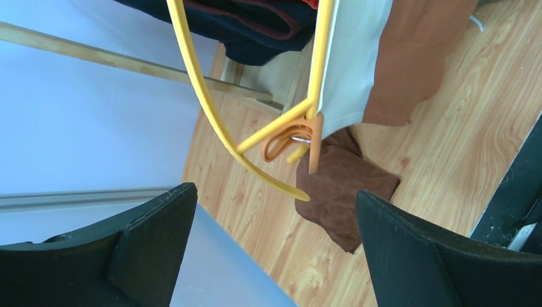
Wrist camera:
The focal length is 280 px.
1. How far off is the crumpled dark brown cloth at (339, 185) from the hand's fingertips (m)?
0.310 meters
2. What advance is still needed to bring the fingertips level with the orange clip at (313, 137) (m)?
0.040 meters
3. Is the orange clip at (313, 137) found on the right side of the jaws from the camera's view? (yes/no)
yes
